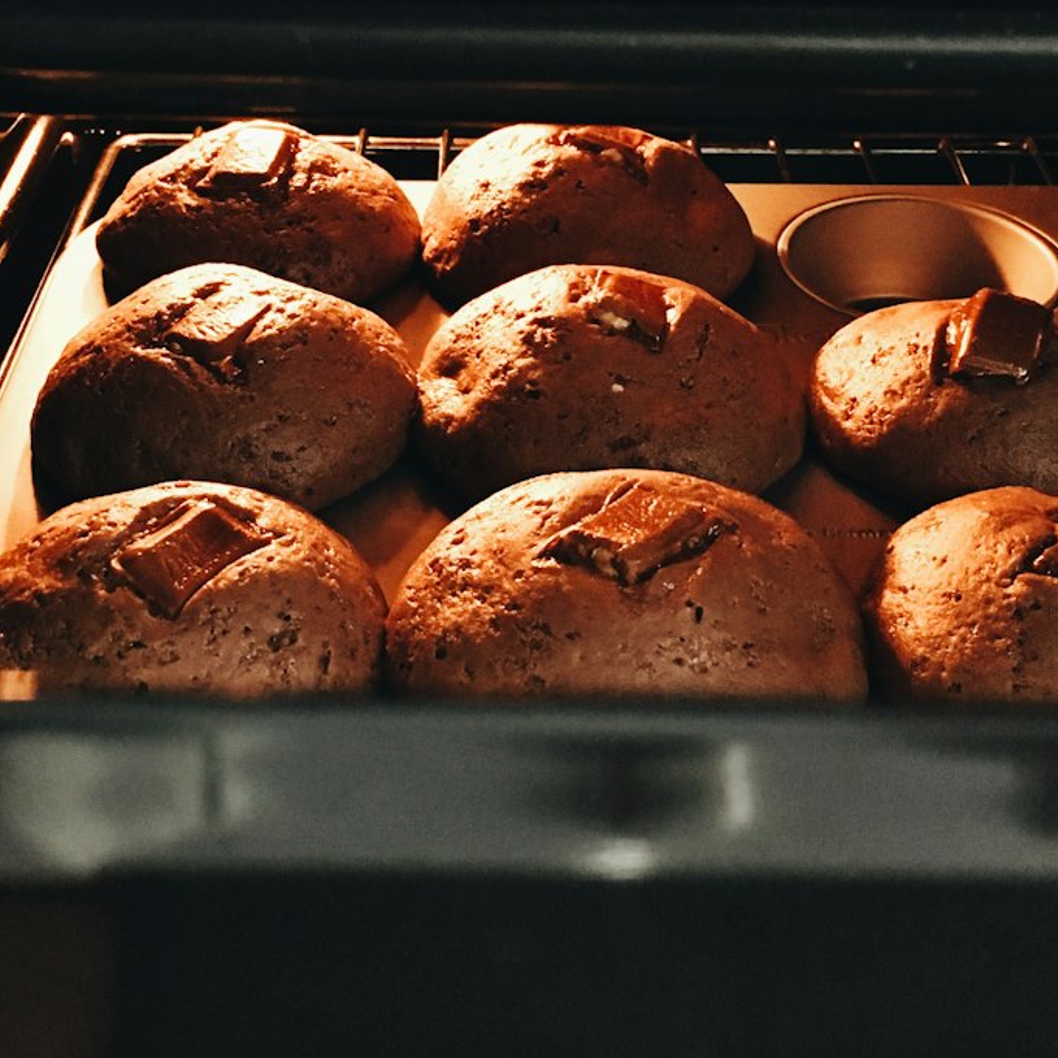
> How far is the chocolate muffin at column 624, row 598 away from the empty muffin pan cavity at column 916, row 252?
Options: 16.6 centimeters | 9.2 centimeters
16.6 centimeters
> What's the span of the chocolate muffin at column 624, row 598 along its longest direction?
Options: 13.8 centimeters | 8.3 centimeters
8.3 centimeters
